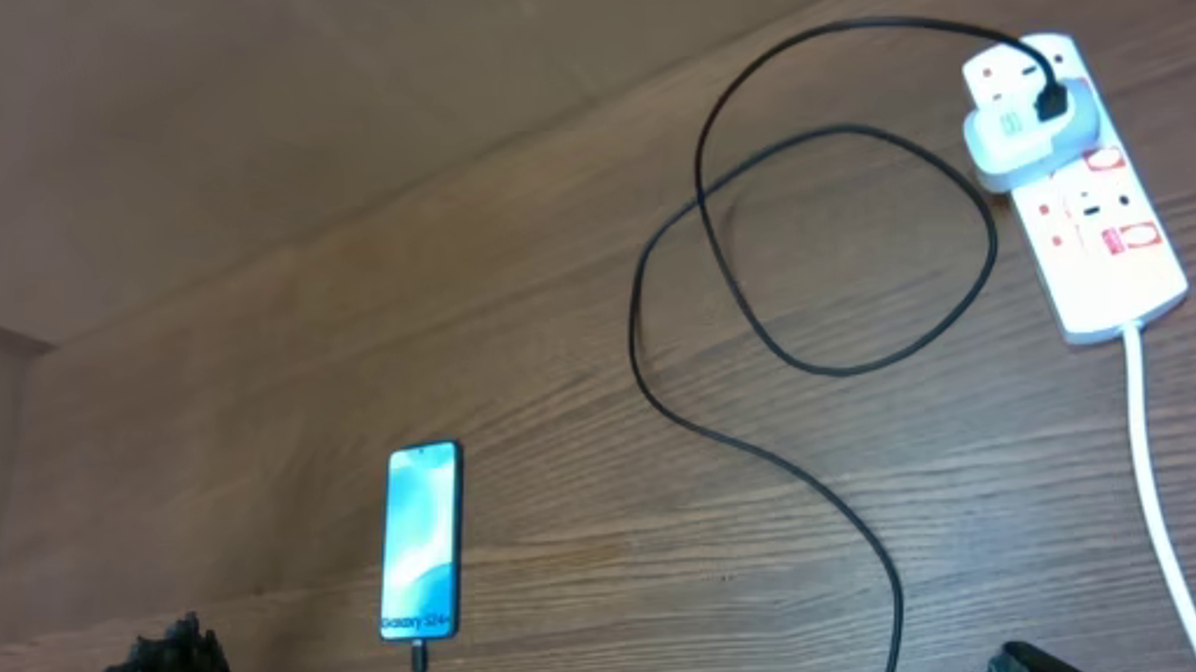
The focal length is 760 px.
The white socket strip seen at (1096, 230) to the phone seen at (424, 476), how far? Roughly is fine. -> The segment joining the white socket strip seen at (1096, 230) and the phone seen at (424, 476) has a length of 20 inches.
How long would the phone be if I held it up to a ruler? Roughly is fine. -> The span of the phone along its longest direction is 6 inches.
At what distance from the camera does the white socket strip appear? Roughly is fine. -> The white socket strip has a depth from the camera of 17 inches.
